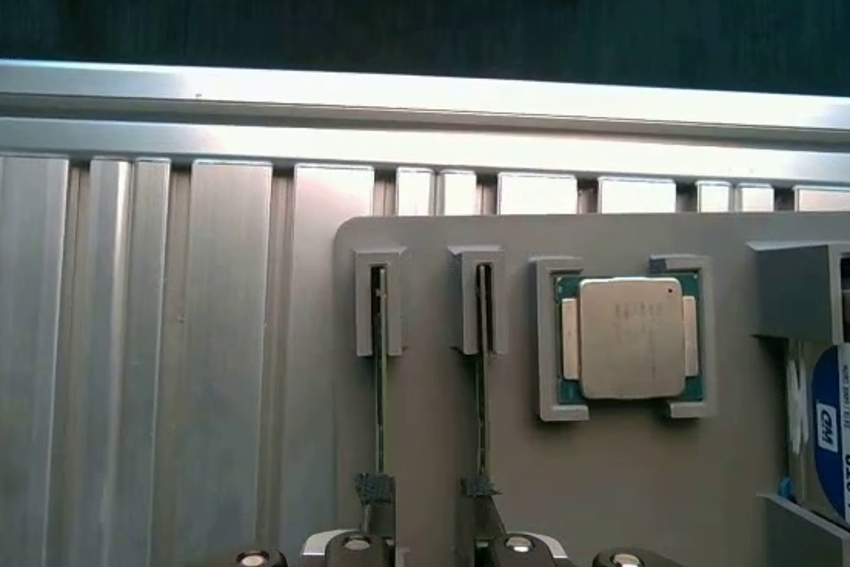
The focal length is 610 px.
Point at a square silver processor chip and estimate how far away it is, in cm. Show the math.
Location: (633, 347)
Opposite edges: (632, 278), (632, 398)
Apparent span = 398 - 278 = 120 px
Physical span ≈ 4.3 cm
Depth = focal length × physical span / apparent span = 610 × 4.3 / 120 = 21.9 cm
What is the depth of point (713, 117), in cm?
24.3
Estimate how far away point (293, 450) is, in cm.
23.1
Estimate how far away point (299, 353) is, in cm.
23.3
